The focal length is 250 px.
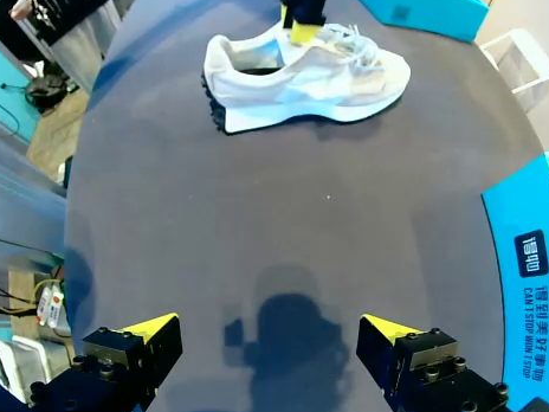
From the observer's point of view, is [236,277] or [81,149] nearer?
[236,277]

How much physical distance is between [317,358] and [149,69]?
1.785 feet

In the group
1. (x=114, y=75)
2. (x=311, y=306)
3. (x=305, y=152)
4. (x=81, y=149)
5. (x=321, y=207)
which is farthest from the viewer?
(x=114, y=75)

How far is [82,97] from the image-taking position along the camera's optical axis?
4.864 feet

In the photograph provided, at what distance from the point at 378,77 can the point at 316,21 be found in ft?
0.40

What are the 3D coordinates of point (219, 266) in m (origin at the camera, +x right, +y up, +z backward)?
(-0.062, -0.068, -0.269)

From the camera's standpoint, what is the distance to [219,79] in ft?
0.81

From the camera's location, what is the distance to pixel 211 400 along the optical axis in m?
0.22

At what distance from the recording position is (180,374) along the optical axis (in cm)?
23.0

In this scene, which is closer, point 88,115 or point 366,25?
point 88,115

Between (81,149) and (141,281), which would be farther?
(81,149)

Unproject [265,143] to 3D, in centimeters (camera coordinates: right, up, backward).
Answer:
(-1.1, 8.0, -31.4)

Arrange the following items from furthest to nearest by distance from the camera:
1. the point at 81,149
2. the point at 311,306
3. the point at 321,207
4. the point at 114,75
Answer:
1. the point at 114,75
2. the point at 81,149
3. the point at 321,207
4. the point at 311,306

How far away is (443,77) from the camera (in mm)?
351

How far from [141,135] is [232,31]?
0.28 metres

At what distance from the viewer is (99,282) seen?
26.8 cm

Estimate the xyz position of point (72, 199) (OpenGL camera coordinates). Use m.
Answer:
(-0.330, 0.020, -0.311)

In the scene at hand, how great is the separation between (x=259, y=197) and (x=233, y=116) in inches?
4.25

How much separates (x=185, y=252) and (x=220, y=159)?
12.5cm

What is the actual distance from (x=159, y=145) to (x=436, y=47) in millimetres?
589

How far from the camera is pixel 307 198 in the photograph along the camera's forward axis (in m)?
0.29

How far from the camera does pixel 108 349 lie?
0.06 metres

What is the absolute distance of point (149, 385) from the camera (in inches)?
2.62
